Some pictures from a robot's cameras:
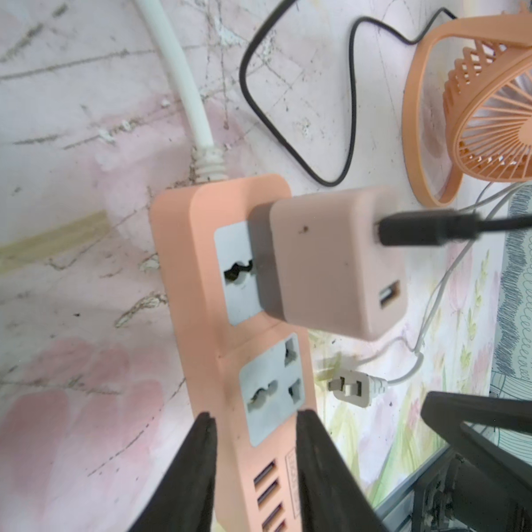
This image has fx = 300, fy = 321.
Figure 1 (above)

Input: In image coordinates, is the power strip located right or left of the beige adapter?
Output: left
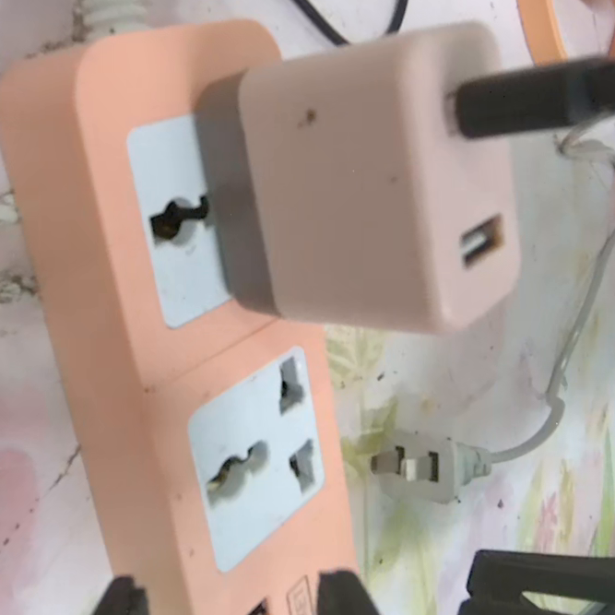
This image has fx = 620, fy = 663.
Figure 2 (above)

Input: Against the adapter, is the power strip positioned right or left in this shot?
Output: left
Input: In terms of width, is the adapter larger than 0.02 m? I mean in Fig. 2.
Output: yes
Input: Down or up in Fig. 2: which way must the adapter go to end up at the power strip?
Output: down
